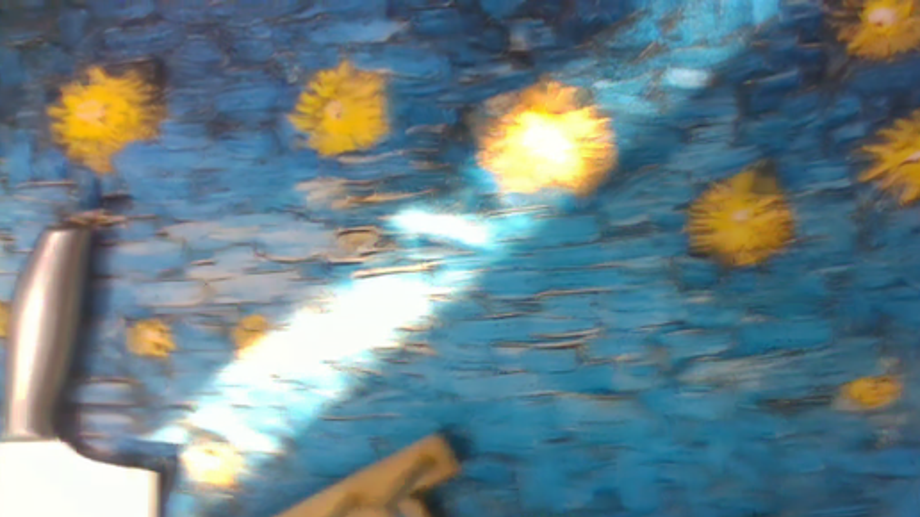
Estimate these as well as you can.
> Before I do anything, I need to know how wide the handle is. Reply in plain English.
Best guess: 31 mm.
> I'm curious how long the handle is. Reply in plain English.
Maybe 111 mm.
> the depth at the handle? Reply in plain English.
Somewhere near 404 mm.
